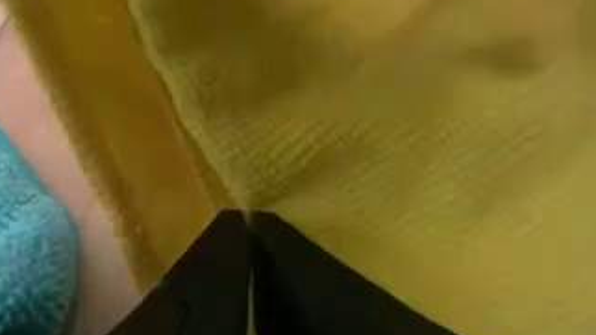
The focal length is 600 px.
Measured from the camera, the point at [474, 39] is 14.6 cm away.
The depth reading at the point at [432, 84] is 13.7 cm.
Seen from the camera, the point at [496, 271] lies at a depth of 11.6 cm.
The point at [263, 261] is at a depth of 8.8 cm.
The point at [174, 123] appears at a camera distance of 12.7 cm.
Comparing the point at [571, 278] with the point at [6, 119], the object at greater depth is the point at [6, 119].
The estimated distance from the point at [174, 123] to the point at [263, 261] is 5.1 cm.
